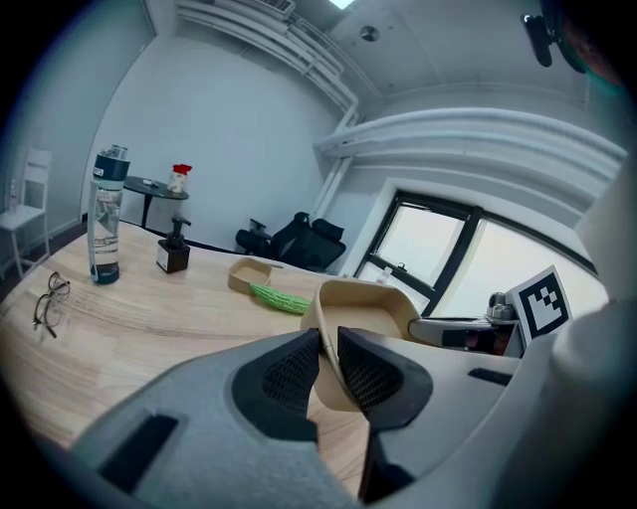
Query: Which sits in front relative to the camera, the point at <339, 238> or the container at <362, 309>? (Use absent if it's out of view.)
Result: the container at <362, 309>
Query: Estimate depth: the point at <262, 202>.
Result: 187.2 centimetres
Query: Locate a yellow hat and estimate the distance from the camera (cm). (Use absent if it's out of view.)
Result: absent
